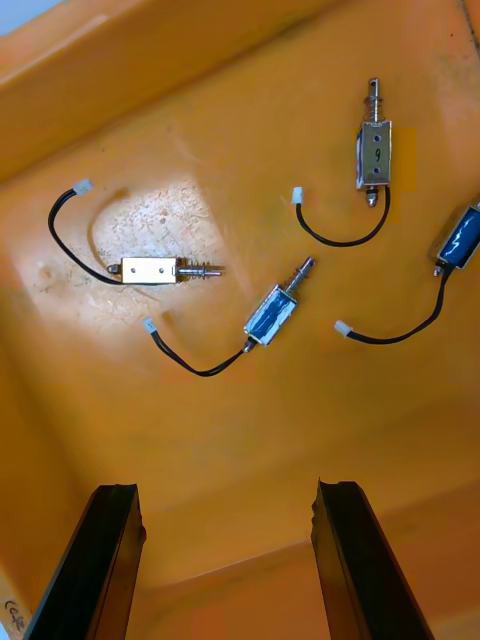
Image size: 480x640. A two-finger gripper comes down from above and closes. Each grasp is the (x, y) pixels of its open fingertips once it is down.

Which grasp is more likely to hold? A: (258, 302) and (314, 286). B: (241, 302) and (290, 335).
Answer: B

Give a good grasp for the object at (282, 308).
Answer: [[254, 278], [310, 318]]

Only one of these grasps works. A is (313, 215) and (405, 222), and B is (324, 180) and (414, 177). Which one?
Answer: B

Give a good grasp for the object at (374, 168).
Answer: [[334, 170], [405, 167]]

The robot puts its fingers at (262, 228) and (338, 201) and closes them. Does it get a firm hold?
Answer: Yes

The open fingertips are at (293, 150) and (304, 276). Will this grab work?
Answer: Yes

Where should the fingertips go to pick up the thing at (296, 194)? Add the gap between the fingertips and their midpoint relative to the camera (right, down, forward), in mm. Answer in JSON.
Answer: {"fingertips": [[273, 223], [326, 207]], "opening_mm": 28, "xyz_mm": [36, -50, 206]}

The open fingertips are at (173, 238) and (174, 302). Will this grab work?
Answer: Yes

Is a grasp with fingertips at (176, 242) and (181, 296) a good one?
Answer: Yes

